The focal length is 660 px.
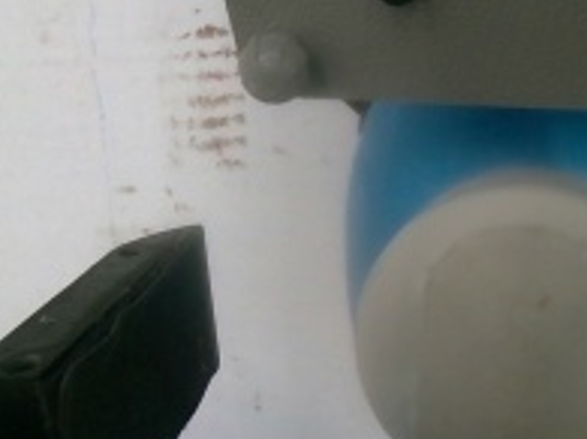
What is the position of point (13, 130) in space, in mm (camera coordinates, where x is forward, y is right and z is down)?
(380, -144, -47)

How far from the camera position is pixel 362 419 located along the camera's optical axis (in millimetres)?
363

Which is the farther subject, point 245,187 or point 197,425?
point 197,425

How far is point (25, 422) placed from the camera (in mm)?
69

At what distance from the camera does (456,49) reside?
0.07 meters

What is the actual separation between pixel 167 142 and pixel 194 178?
2.3 cm

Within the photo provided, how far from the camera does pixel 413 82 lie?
7.0cm

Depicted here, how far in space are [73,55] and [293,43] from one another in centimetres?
31.7

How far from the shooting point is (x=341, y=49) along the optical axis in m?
0.07

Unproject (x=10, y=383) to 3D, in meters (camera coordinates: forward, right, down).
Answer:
(0.068, -0.026, 0.015)

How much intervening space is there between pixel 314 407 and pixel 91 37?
22.7 cm

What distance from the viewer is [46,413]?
0.07 m

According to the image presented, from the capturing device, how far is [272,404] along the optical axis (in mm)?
375

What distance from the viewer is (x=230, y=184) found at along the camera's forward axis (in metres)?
0.35
